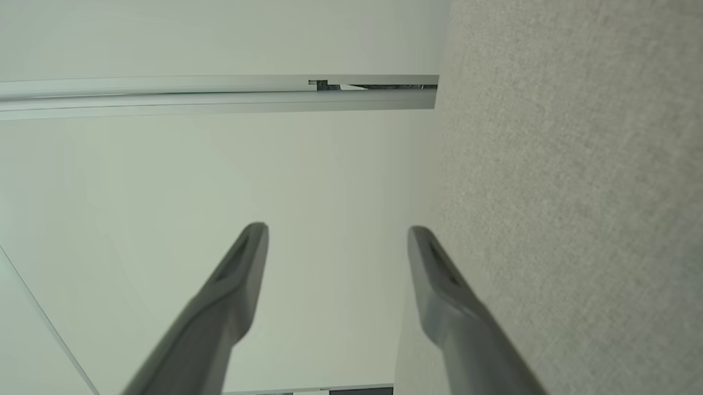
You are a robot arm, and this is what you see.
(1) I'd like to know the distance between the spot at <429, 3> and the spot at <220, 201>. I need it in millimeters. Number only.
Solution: 551
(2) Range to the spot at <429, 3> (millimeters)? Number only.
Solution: 599
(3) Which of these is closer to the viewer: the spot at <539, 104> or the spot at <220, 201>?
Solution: spot at <539, 104>
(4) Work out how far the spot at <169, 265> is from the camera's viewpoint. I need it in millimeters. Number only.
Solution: 850
